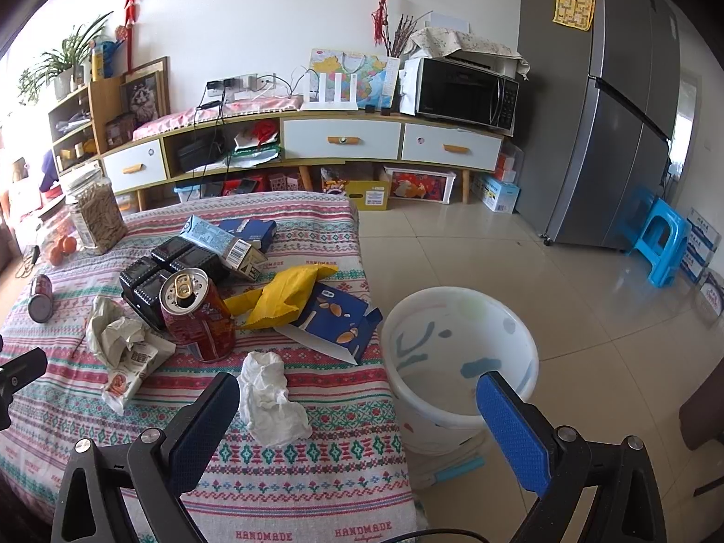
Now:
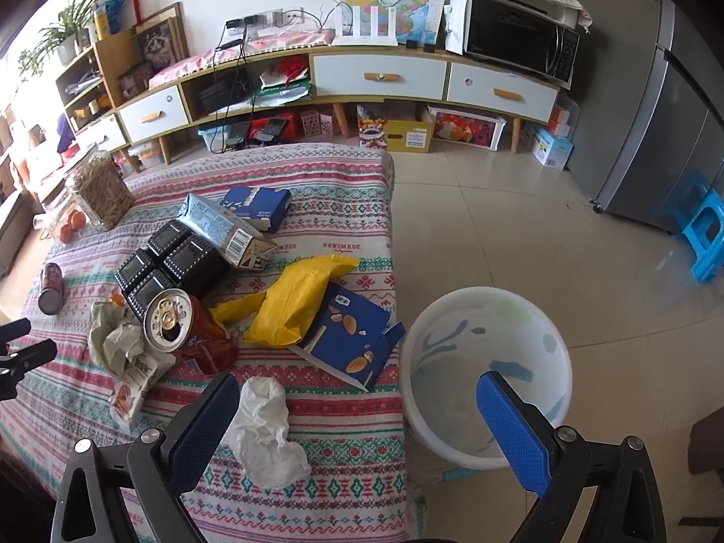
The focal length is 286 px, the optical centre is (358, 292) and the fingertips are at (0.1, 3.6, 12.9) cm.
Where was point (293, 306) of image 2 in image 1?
[289, 291]
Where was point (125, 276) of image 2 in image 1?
[131, 275]
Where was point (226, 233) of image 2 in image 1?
[228, 242]
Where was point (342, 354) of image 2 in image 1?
[332, 330]
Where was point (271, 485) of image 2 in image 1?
[275, 442]
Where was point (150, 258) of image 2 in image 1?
[156, 262]
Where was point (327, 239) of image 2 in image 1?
[309, 258]
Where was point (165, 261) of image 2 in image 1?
[171, 264]
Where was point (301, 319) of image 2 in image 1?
[297, 300]
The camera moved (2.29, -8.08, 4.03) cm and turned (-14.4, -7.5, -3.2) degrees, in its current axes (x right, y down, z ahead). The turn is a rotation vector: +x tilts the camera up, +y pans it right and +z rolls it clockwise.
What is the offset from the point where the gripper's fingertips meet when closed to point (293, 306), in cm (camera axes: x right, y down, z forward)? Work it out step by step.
In image 1: (289, 291)
Lens distortion: small
Without the rotation = (289, 291) rotated by (14.4, 7.5, 3.2) degrees = (328, 215)
Parallax in y = 215 - 306 = -91 px
Pixels from centre = 215 - 292 = -77 px
Depth = (focal length × move down - pixels from centre × move ahead) / parallax = (286 × (-8.08) - (-77) × 4.03) / (-91) = (-2310.88 - (-310.31)) / (-91) = -2000.57 / (-91) = 22.0 cm
Right of the camera = (x - centre x) × depth / focal length = (293 - 358) × 22.0 / 286 = -5.0 cm
Down from the camera = (y - centre y) × depth / focal length = (306 - 292) × 22.0 / 286 = 1.1 cm
Offset = (right, down, depth) - fingertips = (-5.0, 1.1, 22.0) - (0.1, 3.6, 12.9) = (-5.1, -2.5, 9.1) cm
Between the fingers? no
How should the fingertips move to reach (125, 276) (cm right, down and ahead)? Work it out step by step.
In image 1: (131, 275)
Lens distortion: noticeable, but triangulation still works here
Without the rotation = (131, 275) rotated by (14.4, 7.5, 3.2) degrees = (180, 194)
Parallax in y = 194 - 276 = -82 px
Pixels from centre = 194 - 292 = -98 px
Depth = (focal length × move down - pixels from centre × move ahead) / parallax = (286 × (-8.08) - (-98) × 4.03) / (-82) = (-2310.88 - (-394.94)) / (-82) = -1915.94 / (-82) = 23.4 cm
Right of the camera ≈ -25.3 cm
Down from the camera ≈ -1.8 cm
Offset = (right, down, depth) - fingertips = (-25.3, -1.8, 23.4) - (0.1, 3.6, 12.9) = (-25.4, -5.4, 10.5) cm
Between the fingers? no
